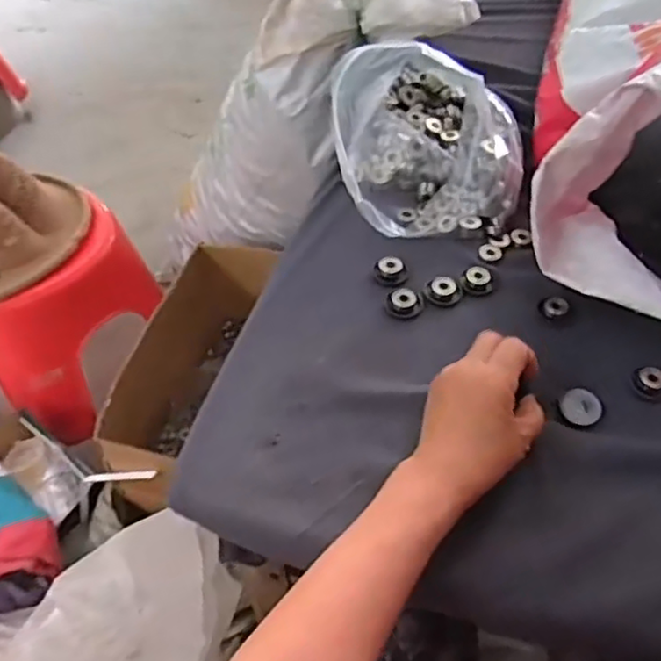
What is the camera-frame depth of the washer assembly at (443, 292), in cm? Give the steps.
Opposite edges: (425, 293), (462, 293)
Physical span parallel to the image plane ≈ 3.4 cm
Span in pixels = 462 − 425 = 37 px
Focal length ≈ 660 px
Distance from the camera = focal length × physical span ÷ span in pixels = 660 × 3.4 ÷ 37 = 60.6 cm
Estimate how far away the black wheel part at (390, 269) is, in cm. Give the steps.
Opposite edges: (373, 270), (406, 270)
Physical span parallel to the image plane ≈ 3.0 cm
Span in pixels = 406 − 373 = 33 px
Distance from the camera = focal length × physical span ÷ span in pixels = 660 × 3.0 ÷ 33 = 60.0 cm
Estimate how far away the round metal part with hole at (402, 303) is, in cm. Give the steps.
Opposite edges: (385, 304), (423, 305)
Physical span parallel to the image plane ≈ 3.4 cm
Span in pixels = √((423 − 385)² + (305 − 304)²) = 38 px
Distance from the camera = focal length × physical span ÷ span in pixels = 660 × 3.4 ÷ 38 = 59.1 cm
